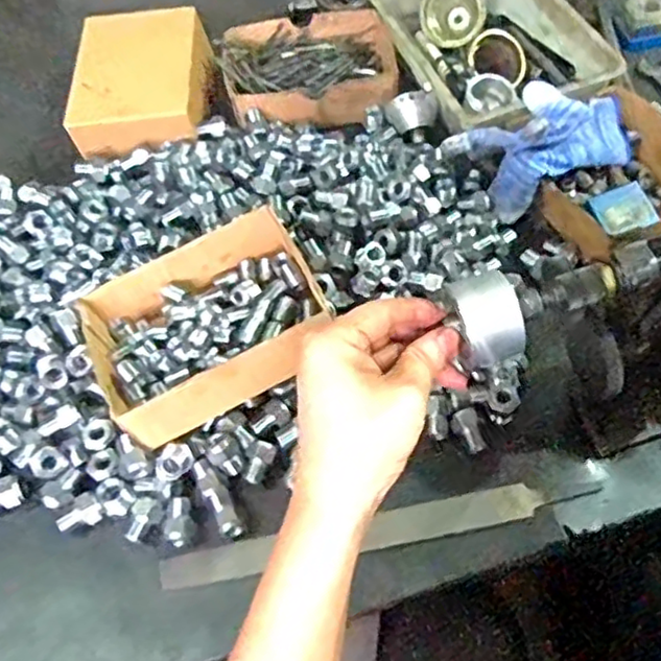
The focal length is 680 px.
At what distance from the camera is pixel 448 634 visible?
0.574 meters

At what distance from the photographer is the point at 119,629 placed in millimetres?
463

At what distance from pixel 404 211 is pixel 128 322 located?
24.1 cm

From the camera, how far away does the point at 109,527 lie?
0.477 m

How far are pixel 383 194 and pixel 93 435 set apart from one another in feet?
0.974

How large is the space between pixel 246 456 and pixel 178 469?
0.153ft

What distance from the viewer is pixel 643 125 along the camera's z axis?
0.603 metres

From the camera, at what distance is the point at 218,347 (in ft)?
1.593

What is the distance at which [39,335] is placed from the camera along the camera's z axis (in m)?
0.553

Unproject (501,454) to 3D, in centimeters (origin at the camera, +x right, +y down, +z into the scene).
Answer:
(12.3, 8.9, 48.0)

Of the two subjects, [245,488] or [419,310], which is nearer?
[419,310]

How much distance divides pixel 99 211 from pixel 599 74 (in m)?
0.480

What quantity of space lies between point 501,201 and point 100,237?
35.9 cm

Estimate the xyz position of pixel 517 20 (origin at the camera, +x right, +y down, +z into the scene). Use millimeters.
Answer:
(208, -345, 734)

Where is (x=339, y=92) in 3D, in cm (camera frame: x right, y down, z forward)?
(1.0, -23.4, 66.8)

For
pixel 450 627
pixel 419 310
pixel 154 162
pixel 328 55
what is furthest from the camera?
pixel 328 55

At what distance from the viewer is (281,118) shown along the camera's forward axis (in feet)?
2.225

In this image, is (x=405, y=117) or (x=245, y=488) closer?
(x=245, y=488)

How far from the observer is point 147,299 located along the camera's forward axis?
53.6 cm

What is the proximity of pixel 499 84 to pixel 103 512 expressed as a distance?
1.634 ft

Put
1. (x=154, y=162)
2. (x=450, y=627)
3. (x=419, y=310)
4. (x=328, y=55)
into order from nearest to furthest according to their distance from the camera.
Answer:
(x=419, y=310), (x=450, y=627), (x=154, y=162), (x=328, y=55)

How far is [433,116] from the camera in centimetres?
65.7
